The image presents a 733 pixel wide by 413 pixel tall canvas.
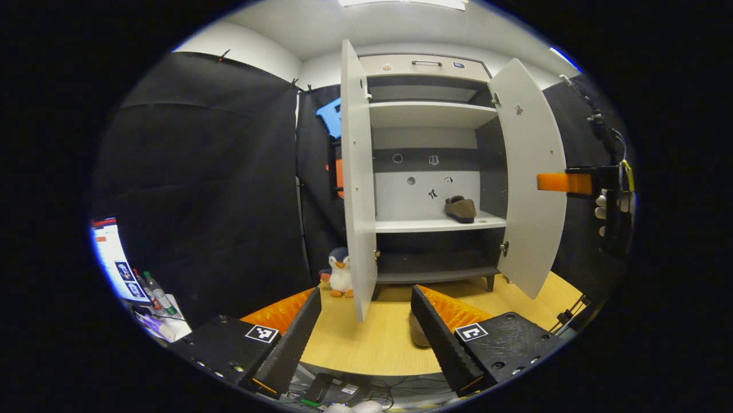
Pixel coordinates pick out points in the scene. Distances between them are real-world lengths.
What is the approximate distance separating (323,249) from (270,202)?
23.27 inches

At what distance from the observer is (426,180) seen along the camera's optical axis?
83.9 cm

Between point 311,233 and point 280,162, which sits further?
point 311,233

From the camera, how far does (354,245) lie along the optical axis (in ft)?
1.173

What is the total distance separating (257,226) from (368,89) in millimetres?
979

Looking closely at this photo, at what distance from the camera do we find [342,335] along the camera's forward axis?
45.4 cm

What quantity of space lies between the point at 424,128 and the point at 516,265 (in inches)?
31.04

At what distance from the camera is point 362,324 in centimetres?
51.2

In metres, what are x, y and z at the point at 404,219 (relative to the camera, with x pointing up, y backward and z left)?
(-0.055, -0.807, -0.174)

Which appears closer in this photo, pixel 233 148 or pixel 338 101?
pixel 233 148

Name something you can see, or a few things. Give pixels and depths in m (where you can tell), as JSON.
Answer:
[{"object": "penguin toy", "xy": [340, 273], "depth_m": 0.771}, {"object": "shoe cabinet", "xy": [435, 137], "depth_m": 0.795}, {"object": "monitor", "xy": [109, 252]}, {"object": "wooden bench", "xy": [366, 344], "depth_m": 0.406}]

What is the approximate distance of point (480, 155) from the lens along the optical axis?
0.738 meters

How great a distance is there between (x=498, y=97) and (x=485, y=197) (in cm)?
51.6

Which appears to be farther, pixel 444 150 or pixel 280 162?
pixel 280 162

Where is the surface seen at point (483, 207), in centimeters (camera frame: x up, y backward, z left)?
(0.7, -76.2, -57.5)

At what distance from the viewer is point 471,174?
2.644 feet

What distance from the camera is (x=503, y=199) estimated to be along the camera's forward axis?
0.556 metres

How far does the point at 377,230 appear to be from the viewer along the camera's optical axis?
59.1 centimetres
